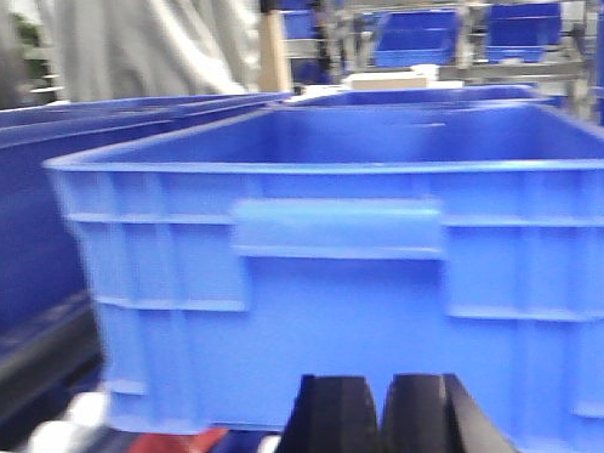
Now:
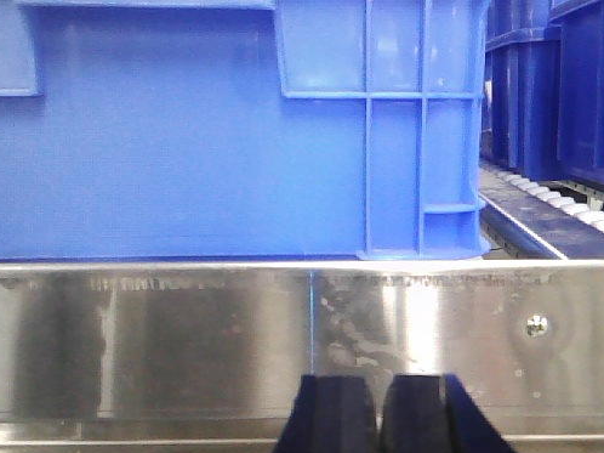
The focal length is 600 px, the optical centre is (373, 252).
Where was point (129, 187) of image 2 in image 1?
hidden
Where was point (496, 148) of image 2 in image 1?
out of view
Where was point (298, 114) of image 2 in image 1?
[459, 329]
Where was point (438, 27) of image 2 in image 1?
[594, 261]
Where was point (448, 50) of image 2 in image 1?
[602, 279]
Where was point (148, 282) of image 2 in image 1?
out of view
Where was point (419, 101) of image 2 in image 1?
[571, 322]
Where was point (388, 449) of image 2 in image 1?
on the gripper
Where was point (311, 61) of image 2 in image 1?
[473, 288]
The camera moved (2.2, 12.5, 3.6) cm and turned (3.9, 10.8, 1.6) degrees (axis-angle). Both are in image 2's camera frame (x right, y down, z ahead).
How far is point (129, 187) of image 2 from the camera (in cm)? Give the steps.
Match in image 1: hidden, so can't triangulate
Depth by eye ≈ 28.2 cm
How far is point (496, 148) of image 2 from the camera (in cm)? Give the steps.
Match in image 1: out of view, so can't triangulate
Depth by eye ≈ 76.2 cm
